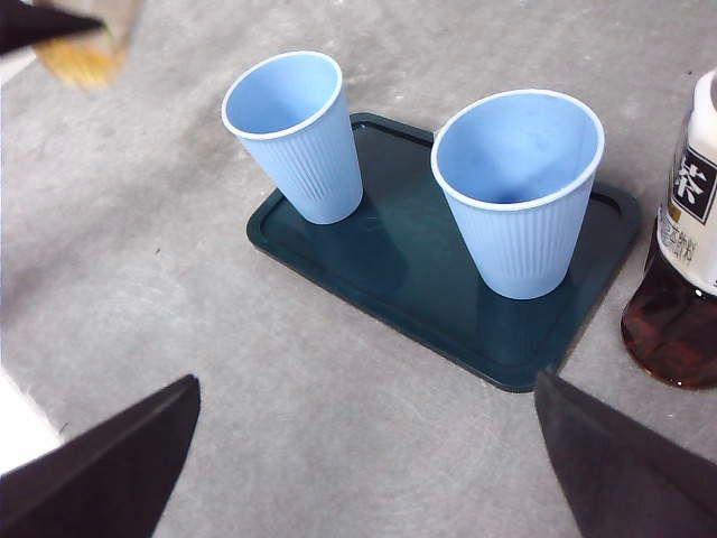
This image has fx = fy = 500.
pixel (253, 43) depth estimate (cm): 60.6
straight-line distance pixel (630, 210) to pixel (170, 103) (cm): 49.1
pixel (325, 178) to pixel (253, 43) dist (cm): 33.9
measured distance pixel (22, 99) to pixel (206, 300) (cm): 52.2
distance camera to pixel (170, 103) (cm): 58.1
